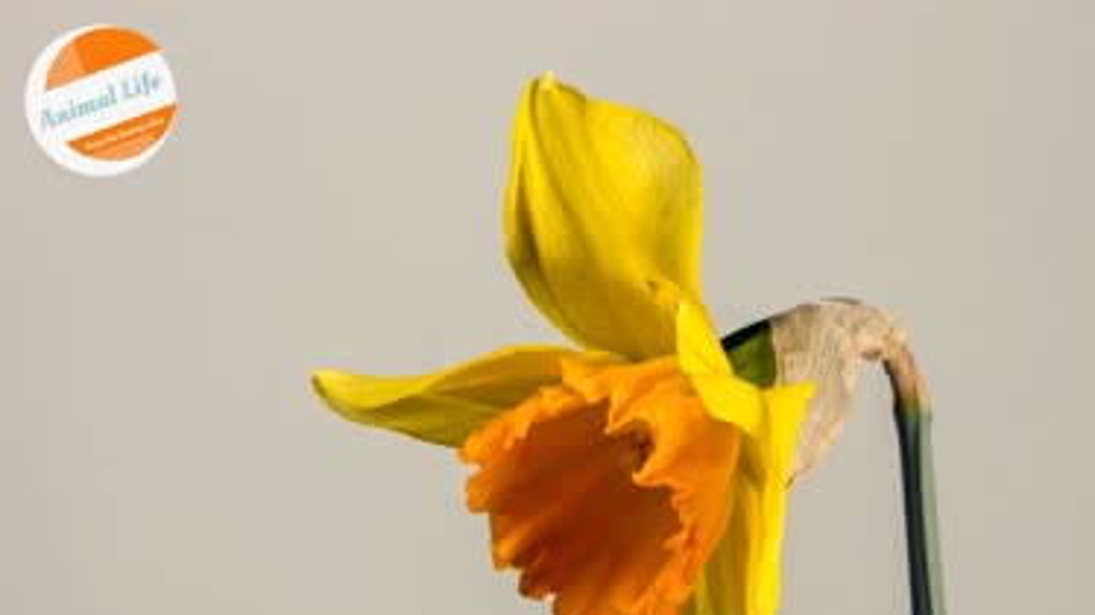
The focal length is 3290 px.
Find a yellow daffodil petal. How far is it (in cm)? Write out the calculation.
Location: (449, 390)
Edges: (335, 411), (616, 361)
Apparent size = sqrt((616 - 335)^2 + (411 - 361)^2) = 285 px
Real size ≈ 3.8 cm
Distance from the camera = focal length * real size / apparent size = 3290 * 3.8 / 285 = 43.9 cm
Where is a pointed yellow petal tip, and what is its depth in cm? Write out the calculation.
Location: (601, 218)
Edges: (551, 74), (636, 361)
Apparent size = sqrt((636 - 551)^2 + (361 - 74)^2) = 299 px
Real size ≈ 3.8 cm
Distance from the camera = focal length * real size / apparent size = 3290 * 3.8 / 299 = 41.8 cm
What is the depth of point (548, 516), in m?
0.42
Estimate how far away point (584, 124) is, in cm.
41.9
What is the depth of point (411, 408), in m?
0.43
